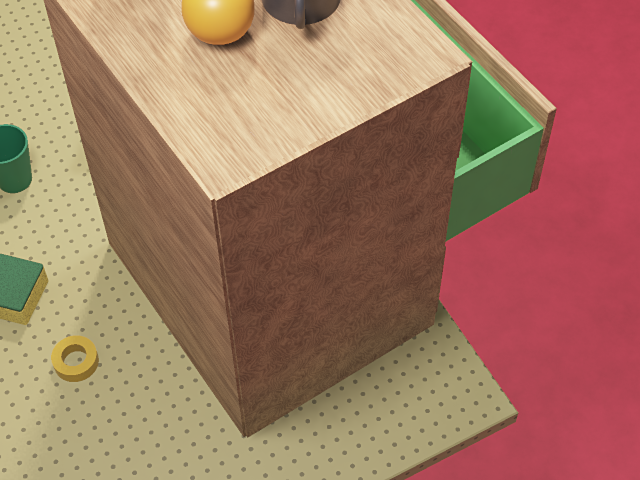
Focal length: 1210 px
<question>So how far away from us is the point at (183, 338) in this picture, in centimeters? Roughly is fine. Say it as you would aloud.</question>
<answer>one hundred fifty-three centimetres</answer>
<question>Would you say the point at (234, 407) sits under 300 centimetres away from the camera?</question>
<answer>yes</answer>
<question>The point at (471, 168) is it farther from camera than the point at (7, 164)?</question>
<answer>no</answer>
<question>Quick one: depth of the point at (509, 345), in centimeters? Roughly is fine. Say it as you would aloud.</question>
<answer>two hundred forty-one centimetres</answer>
